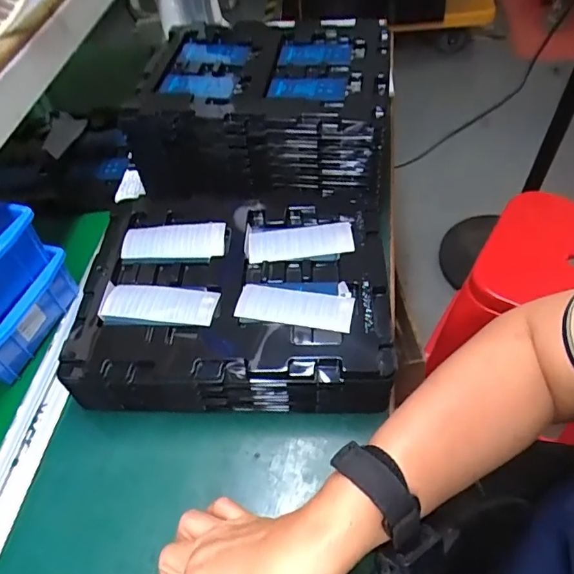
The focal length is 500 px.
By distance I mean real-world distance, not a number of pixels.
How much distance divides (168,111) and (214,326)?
0.779 ft

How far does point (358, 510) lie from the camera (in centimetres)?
29.1

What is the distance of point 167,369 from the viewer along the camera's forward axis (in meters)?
0.41

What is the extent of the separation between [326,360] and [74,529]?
0.763 ft

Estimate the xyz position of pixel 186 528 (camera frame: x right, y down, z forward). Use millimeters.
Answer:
(-70, 169, 349)

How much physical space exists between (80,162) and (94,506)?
0.45 m

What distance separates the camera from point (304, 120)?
49.6 cm

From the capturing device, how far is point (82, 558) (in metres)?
0.37

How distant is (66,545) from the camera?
1.232ft

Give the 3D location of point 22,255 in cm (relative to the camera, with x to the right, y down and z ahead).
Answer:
(-24.3, -2.9, 46.0)

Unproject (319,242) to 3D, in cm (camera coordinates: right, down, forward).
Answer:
(3.2, -4.4, 49.0)

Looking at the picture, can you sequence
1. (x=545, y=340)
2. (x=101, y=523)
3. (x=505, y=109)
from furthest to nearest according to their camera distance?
1. (x=505, y=109)
2. (x=101, y=523)
3. (x=545, y=340)

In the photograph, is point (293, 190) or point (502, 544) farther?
point (293, 190)

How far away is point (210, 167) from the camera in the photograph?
1.773ft

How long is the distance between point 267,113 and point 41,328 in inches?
12.26

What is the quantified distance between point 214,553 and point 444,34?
6.634 feet

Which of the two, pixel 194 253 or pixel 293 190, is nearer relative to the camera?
pixel 194 253

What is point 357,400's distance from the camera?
42.2cm

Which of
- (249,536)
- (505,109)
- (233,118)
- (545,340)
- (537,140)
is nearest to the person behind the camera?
(249,536)

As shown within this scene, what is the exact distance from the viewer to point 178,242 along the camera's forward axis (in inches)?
19.53

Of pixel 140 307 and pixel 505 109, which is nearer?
pixel 140 307

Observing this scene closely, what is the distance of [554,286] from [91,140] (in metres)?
0.80

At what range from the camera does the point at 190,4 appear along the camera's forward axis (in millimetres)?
774
